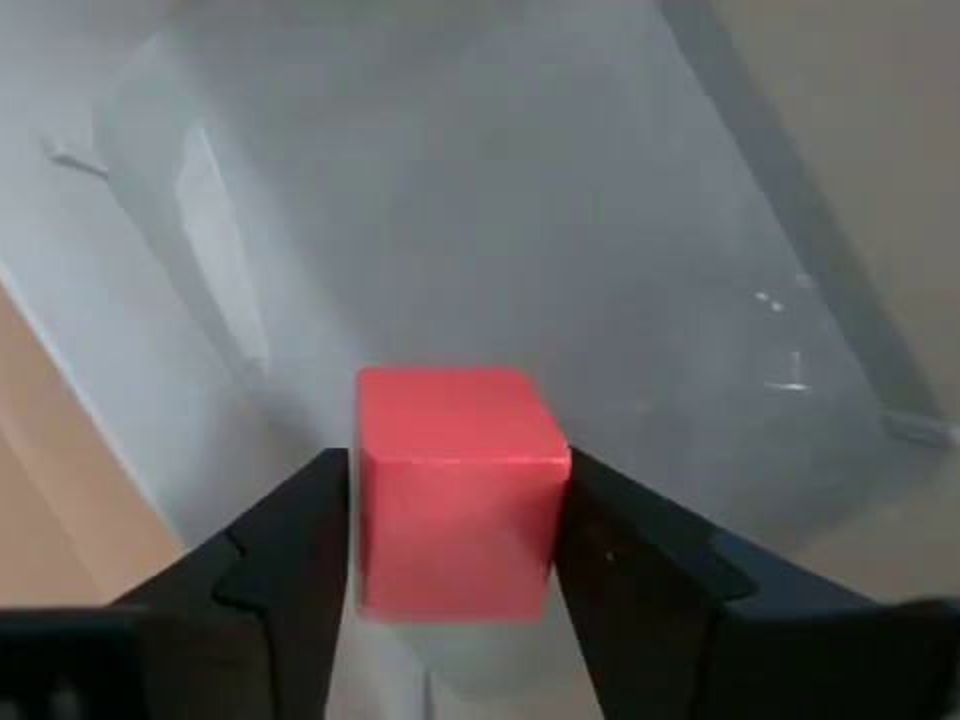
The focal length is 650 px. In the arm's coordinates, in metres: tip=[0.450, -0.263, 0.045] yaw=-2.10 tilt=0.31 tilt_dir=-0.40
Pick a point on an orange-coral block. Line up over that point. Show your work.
Orange-coral block: at (461, 491)
Going straight down, the gripper lands at: (455, 473)
Offset right in the picture ≈ 0.000 m
Offset up in the picture ≈ 0.001 m
Picture right, in the arm's axes = (cos(yaw), sin(yaw)) = (cos(-2.10), sin(-2.10)) = (-0.505, -0.863)
Picture up, in the arm's axes = (-sin(yaw), cos(yaw)) = (0.863, -0.505)
Move = offset right · picture right + offset up · picture up = 0.000 · (-0.505, -0.863) + 0.001 · (0.863, -0.505) = (0.001, -0.001) m
New position = tip + move = (0.450, -0.263) + (0.001, -0.001) = (0.451, -0.264) m
Distance to move = √(0.001² + (-0.001)²) = 0.001 m
Lined up to begin with (within 0.02 m)? 0.001 < 0.02, so yes
